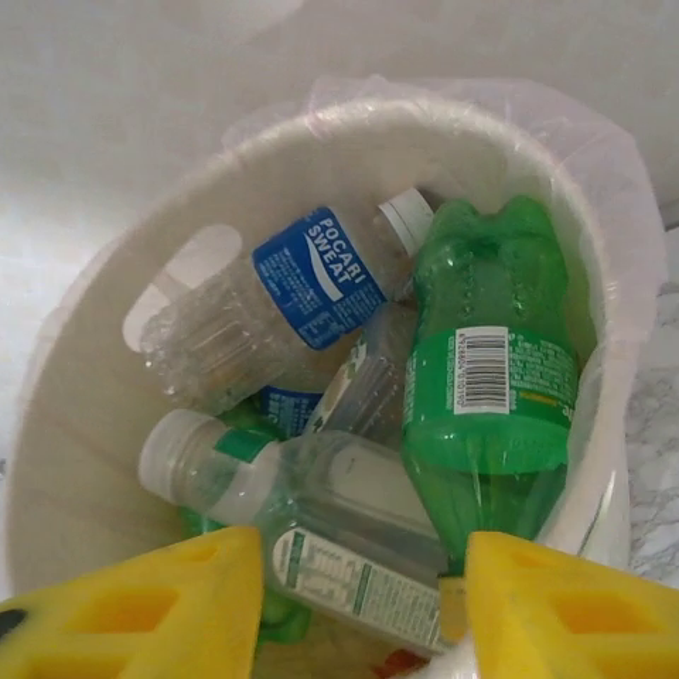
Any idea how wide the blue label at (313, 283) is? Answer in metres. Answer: Something like 0.045 metres.
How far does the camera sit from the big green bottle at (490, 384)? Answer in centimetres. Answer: The camera is 17.4 centimetres from the big green bottle at (490, 384).
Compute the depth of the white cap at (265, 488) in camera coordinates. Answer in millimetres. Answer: I'd say 228 millimetres.
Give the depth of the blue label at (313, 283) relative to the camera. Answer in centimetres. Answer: Close to 26.3 centimetres.
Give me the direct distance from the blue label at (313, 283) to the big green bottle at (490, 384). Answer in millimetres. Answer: roughly 116 millimetres
